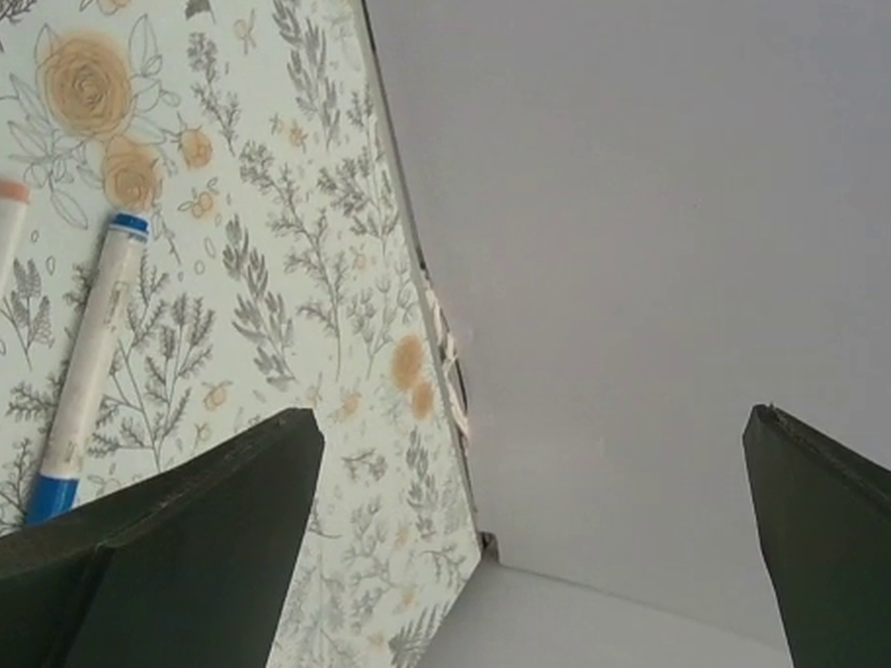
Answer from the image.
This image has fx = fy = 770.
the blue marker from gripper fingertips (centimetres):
25.0
